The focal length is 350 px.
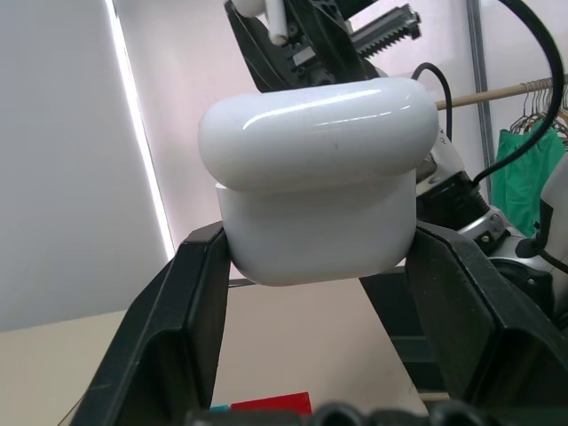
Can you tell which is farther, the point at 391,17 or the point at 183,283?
the point at 391,17

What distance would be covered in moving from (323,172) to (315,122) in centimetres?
1.0

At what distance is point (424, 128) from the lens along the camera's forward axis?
0.229ft

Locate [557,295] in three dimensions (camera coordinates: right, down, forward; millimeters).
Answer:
(221, 66, 277)

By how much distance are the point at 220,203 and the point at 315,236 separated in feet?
0.082

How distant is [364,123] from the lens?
6.8 cm

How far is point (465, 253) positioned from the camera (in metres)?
0.072

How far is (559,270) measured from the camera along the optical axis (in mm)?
271

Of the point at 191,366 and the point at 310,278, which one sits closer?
the point at 191,366

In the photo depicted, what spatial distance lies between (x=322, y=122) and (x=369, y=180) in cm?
2.0

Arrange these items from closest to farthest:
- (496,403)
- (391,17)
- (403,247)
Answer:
(496,403), (403,247), (391,17)

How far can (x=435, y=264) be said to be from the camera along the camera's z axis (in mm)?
80

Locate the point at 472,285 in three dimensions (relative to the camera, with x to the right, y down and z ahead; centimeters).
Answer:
(3.6, 1.4, 6.6)

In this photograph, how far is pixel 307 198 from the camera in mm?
83

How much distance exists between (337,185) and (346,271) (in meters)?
0.025

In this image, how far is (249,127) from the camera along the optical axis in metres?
0.067

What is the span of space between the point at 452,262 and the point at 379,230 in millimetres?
19

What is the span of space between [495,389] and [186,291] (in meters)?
0.060

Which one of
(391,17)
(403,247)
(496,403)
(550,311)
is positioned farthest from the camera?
(550,311)

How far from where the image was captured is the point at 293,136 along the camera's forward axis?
0.067 m

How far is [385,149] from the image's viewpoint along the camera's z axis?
0.070 meters

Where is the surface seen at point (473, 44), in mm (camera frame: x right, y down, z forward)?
(565, -504, 1023)
